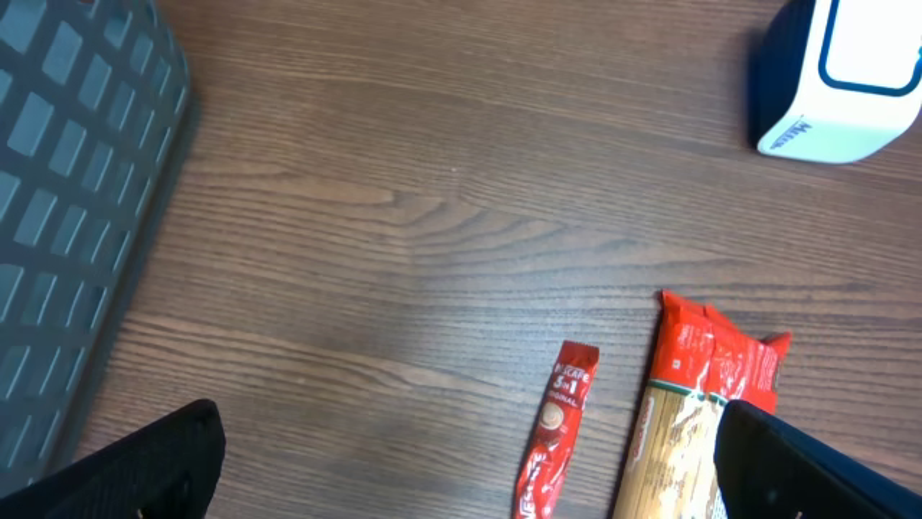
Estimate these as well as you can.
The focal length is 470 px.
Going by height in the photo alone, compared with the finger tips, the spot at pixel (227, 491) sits lower.
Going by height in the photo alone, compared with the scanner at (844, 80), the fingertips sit lower.
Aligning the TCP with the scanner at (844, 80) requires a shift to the right.
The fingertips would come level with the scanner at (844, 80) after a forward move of 27.0 centimetres.
